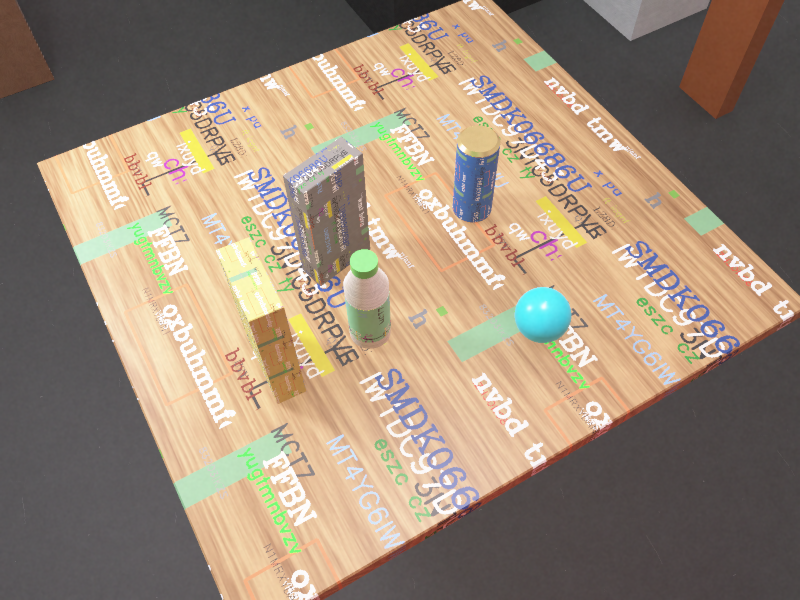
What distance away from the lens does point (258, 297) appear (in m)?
0.742

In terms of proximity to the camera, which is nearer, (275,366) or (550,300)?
(275,366)

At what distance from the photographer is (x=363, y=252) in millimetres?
818

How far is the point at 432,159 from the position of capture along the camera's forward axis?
1.089 metres

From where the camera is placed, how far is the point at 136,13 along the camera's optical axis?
7.889ft

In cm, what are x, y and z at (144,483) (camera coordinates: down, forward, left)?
(37.9, 156.7, 52.7)

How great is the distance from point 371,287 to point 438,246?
0.671ft

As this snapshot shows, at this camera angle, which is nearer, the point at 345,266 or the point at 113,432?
the point at 345,266

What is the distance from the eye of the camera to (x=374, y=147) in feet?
3.620

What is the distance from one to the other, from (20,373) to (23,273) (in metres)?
0.283

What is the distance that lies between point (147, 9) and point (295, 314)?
186.6 centimetres

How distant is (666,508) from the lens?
59.98 inches

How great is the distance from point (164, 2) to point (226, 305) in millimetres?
1839

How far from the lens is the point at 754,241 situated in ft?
6.174

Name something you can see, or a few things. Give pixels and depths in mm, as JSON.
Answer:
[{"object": "ball", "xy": [543, 315], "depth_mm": 872}, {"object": "can", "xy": [475, 173], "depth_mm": 939}]

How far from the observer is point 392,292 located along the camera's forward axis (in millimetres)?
966

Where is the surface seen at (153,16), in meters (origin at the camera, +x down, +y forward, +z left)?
(-0.894, 2.395, 0.777)

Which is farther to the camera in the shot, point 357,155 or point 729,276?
point 729,276
